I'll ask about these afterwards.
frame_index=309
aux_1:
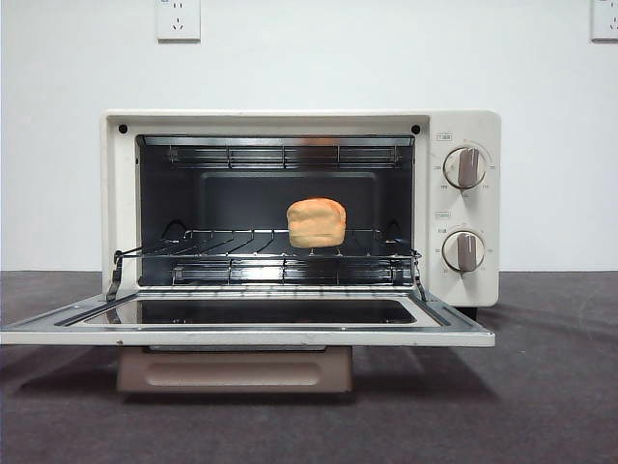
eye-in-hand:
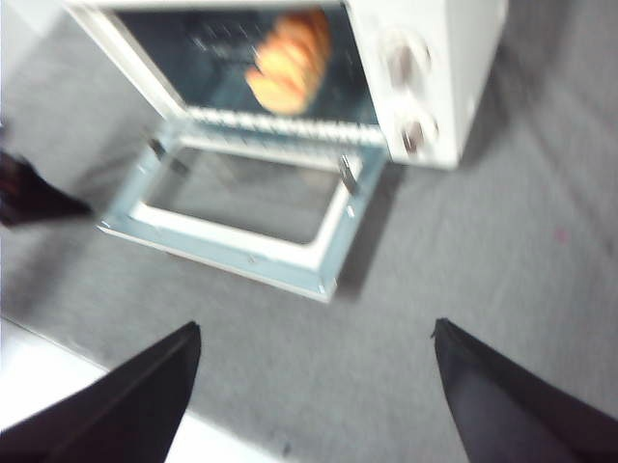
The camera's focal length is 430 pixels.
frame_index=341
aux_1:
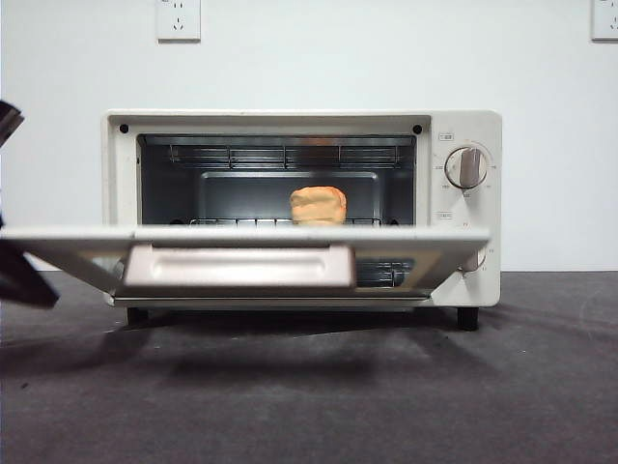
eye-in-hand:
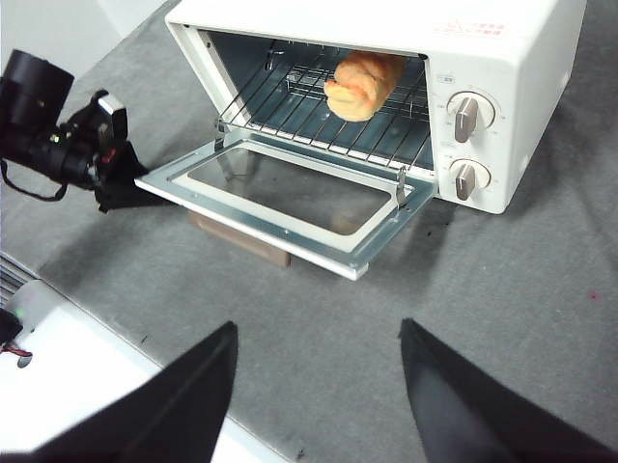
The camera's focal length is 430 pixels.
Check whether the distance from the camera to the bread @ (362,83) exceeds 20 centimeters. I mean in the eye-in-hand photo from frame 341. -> Yep
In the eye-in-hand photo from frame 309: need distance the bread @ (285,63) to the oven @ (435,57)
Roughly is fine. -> About 15 centimeters apart.
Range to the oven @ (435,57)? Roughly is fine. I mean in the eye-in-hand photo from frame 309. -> Somewhere near 30 centimeters.
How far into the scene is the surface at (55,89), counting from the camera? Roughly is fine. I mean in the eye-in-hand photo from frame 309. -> The depth is 74 centimeters.
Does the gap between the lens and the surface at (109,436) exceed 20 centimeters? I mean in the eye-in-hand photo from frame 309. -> Nope
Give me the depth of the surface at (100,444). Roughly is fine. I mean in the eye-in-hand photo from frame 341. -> Maybe 7 centimeters.
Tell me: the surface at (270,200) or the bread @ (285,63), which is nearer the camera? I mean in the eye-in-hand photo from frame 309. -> The bread @ (285,63) is in front.
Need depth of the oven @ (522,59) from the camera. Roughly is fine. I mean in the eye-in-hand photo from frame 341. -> Depth: 29 centimeters.
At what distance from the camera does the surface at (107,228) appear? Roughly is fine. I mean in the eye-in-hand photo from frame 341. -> 60 centimeters from the camera.
